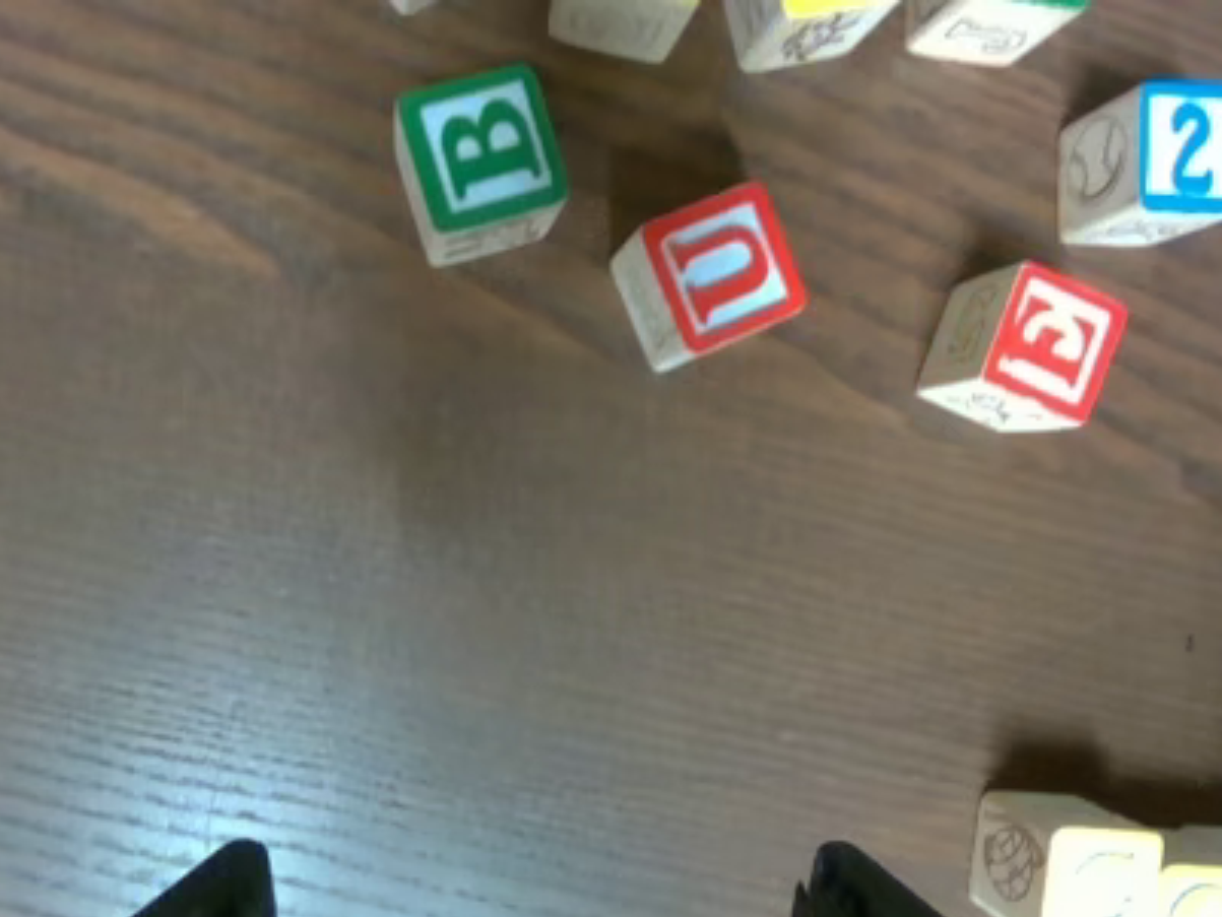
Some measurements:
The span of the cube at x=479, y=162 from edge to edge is 33 mm.
